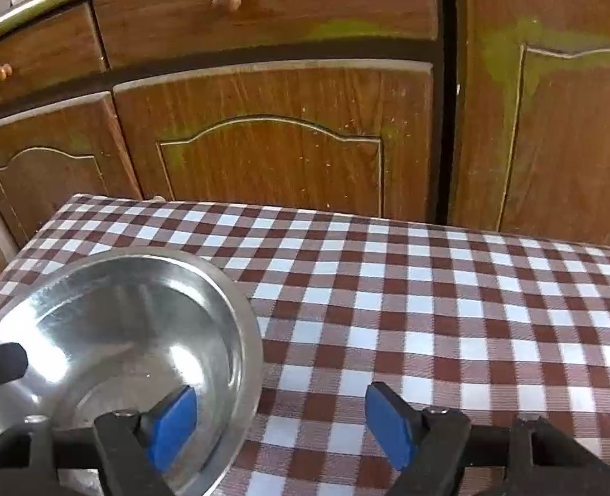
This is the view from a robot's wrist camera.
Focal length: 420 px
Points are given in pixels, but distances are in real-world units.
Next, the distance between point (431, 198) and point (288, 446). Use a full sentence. Measured in 3D, the distance from point (431, 198) to point (288, 446) is 33.5 cm.
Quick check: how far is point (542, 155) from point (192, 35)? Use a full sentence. Taking depth into account, point (542, 155) and point (192, 35) are 37.1 cm apart.
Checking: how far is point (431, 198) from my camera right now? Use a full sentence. Relative to the camera, point (431, 198) sits at a depth of 43.8 cm.
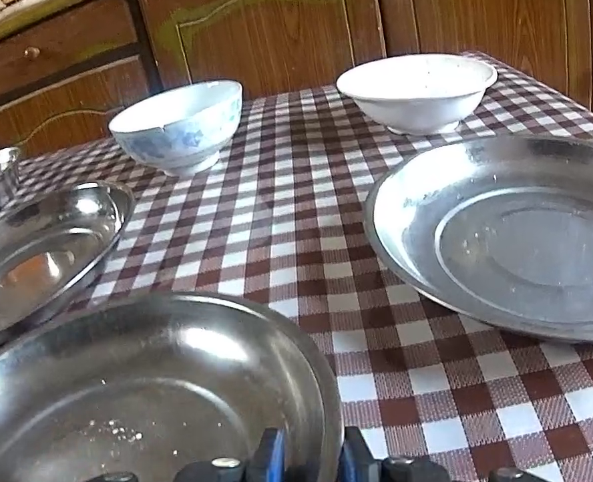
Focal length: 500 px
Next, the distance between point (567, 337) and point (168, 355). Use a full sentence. Measured in 3D, the distance from point (567, 337) to point (168, 355) is 16.2 cm.
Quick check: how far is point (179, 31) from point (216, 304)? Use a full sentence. Taking depth into account, point (179, 31) and point (216, 304) are 68.1 cm apart.
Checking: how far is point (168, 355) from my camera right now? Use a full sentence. Relative to the camera, point (168, 355) sits at a depth of 20.3 cm.
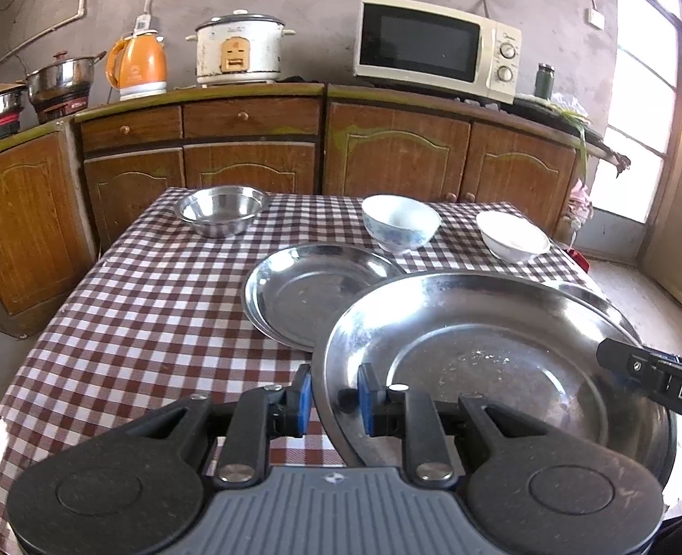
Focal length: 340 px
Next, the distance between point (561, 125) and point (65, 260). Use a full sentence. Measured in 3D, the distance from point (561, 125) to point (65, 260) is 161.4 cm.
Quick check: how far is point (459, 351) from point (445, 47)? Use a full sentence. Taking depth into account, point (459, 351) and point (445, 47) are 87.4 cm apart.
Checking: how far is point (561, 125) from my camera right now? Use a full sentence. Relative to the camera, point (561, 125) sits at a depth of 75.9 cm.
